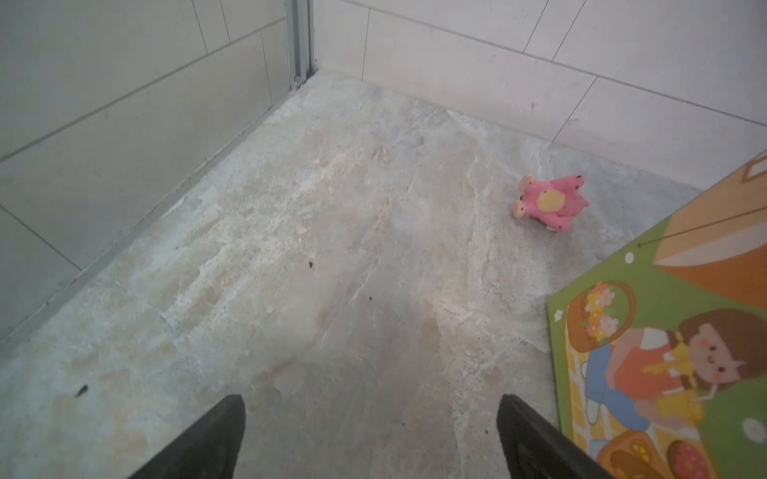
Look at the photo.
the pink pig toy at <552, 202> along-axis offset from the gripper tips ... 17.3 cm.
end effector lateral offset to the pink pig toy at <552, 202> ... Right: 16.4 cm.
